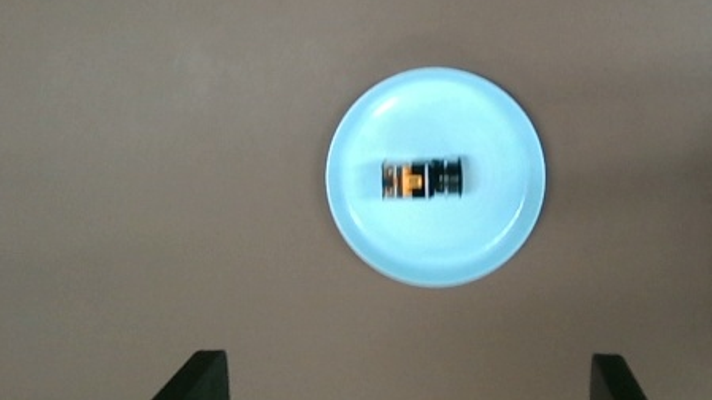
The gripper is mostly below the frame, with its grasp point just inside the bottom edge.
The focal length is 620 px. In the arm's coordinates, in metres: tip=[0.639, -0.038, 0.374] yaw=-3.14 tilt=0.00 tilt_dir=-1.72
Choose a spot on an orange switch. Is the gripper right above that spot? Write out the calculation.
Orange switch: at (425, 180)
Spot straight below the gripper: (437, 192)
Offset right in the picture ≈ -0.010 m
Offset up in the picture ≈ 0.011 m
Picture right, in the arm's axes = (cos(yaw), sin(yaw)) = (cos(-3.14), sin(-3.14)) = (-1.000, -0.002)
Picture up, in the arm's axes = (-sin(yaw), cos(yaw)) = (0.002, -1.000)
Move = offset right × picture right + offset up × picture up = -0.010 × (-1.000, -0.002) + 0.011 × (0.002, -1.000) = (0.010, -0.011) m
New position = tip + move = (0.639, -0.038) + (0.010, -0.011) = (0.649, -0.049) m
Distance to move = √(0.010² + (-0.011)²) = 0.015 m
Lined up (within 0.02 m)? 0.015 < 0.02, so yes
